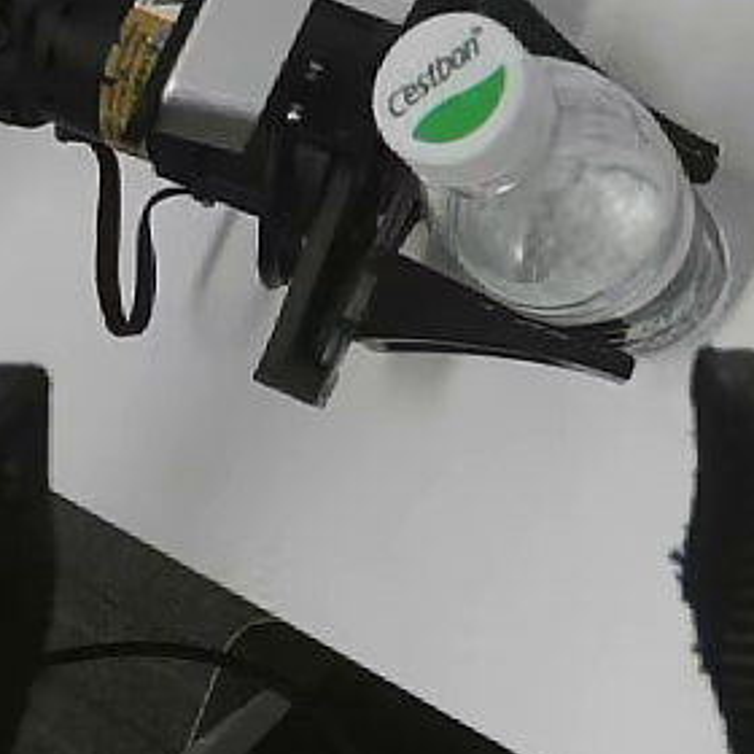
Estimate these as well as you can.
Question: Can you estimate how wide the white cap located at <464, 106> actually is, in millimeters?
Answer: 35mm.

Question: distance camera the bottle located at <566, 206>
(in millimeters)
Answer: 295mm.

